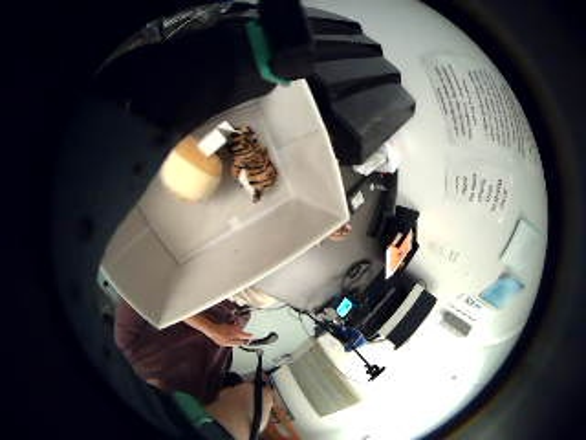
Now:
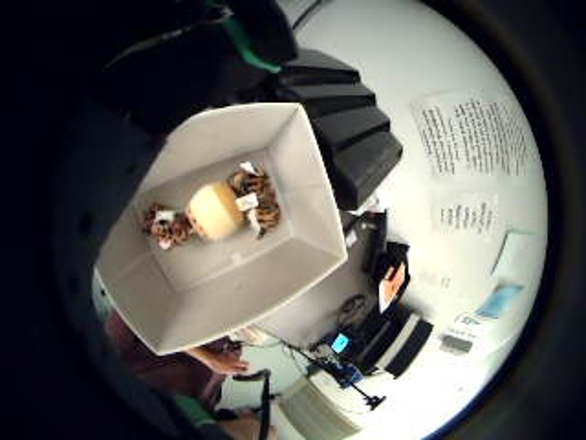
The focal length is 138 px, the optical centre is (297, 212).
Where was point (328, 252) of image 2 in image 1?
[329, 211]
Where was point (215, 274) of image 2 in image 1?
[213, 240]
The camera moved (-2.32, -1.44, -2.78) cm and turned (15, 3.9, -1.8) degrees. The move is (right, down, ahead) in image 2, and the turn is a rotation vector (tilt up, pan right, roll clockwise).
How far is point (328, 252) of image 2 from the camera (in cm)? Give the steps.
Same point in image 1: (329, 211)
Lens distortion: small
Corrected for the turn = (329, 211) rotated by (-15, -3.9, 1.8) degrees = (320, 249)
Disparity in x = 320 - 328 = -8 px, too small to triangulate
Depth by eye ≈ 25.4 cm
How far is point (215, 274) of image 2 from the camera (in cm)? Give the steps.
Same point in image 1: (213, 240)
Lens distortion: too large to triangulate
Depth by eye ≈ 26.3 cm
